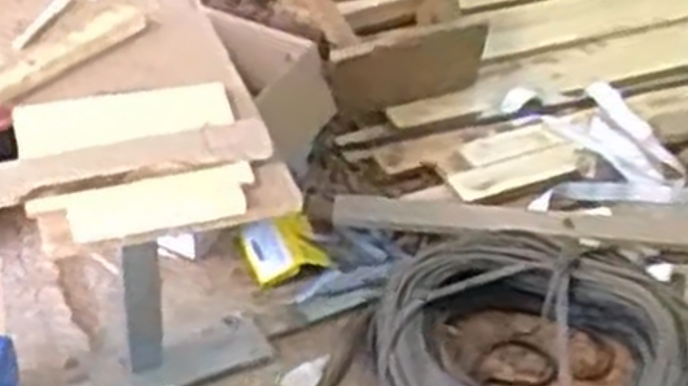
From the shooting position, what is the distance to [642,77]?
2.294 metres

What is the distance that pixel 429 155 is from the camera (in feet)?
7.187

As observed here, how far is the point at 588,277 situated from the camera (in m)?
1.816

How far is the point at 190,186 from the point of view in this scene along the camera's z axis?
136.1 cm

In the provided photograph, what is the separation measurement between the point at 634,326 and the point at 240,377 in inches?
22.10

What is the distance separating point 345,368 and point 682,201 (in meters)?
0.682

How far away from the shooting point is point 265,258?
75.95 inches

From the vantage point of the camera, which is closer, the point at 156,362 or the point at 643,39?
the point at 156,362

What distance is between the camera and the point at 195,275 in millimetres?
1917

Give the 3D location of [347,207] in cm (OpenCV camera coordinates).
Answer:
(0.5, 2.4, 201.5)

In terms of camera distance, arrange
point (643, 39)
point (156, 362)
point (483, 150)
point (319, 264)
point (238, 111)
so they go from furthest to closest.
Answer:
point (643, 39) > point (483, 150) > point (319, 264) > point (156, 362) > point (238, 111)

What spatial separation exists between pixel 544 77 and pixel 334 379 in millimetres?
796

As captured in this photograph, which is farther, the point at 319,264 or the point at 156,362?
the point at 319,264

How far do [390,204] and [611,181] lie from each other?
1.273ft

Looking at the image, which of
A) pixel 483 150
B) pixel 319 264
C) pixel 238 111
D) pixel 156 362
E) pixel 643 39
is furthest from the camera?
pixel 643 39

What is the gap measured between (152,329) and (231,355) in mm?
125

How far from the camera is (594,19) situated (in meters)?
2.434

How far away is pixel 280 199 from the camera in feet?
4.504

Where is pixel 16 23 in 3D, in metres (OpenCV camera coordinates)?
(-0.428, -0.222, 1.576)

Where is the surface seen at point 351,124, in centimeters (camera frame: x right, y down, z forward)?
(1.3, -12.6, 224.8)

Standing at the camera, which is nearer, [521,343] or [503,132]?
[521,343]

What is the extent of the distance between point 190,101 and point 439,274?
0.487 metres

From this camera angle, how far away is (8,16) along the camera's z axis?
1.613 m
